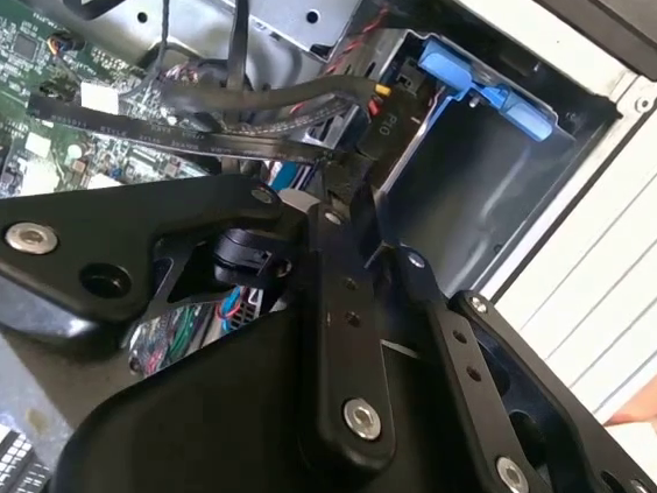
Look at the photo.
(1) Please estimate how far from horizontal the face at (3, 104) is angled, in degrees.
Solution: 3
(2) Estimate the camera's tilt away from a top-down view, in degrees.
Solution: 27
